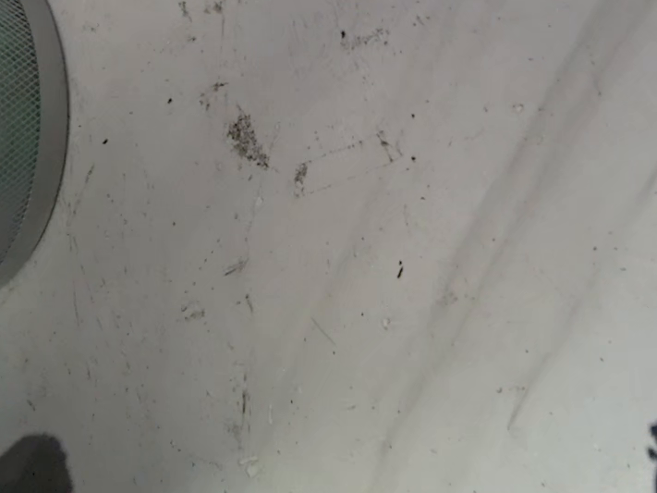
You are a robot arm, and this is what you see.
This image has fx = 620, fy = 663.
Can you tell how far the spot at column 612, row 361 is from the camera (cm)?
Approximately 22.4 cm.
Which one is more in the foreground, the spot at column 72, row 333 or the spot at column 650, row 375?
The nearer one is the spot at column 650, row 375.
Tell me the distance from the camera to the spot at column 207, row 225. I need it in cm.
Somewhere near 30.6 cm.
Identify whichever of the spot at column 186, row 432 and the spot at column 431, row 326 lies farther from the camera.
The spot at column 186, row 432 is farther.
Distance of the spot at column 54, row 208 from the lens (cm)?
I'd say 36.0 cm.
